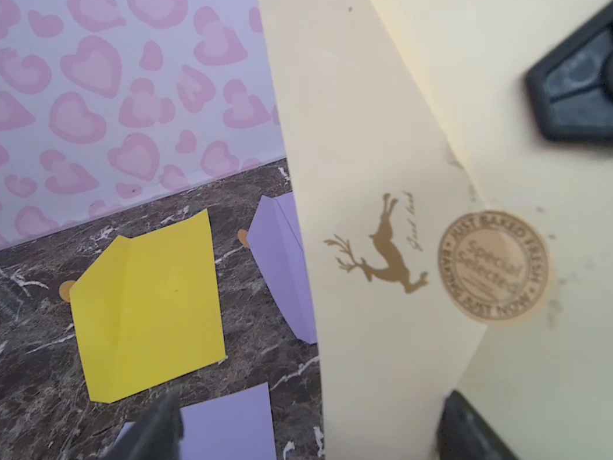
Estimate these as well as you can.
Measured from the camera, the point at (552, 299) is eight centimetres away.
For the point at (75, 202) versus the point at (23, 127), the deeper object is the point at (75, 202).
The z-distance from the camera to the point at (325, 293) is ten centimetres.
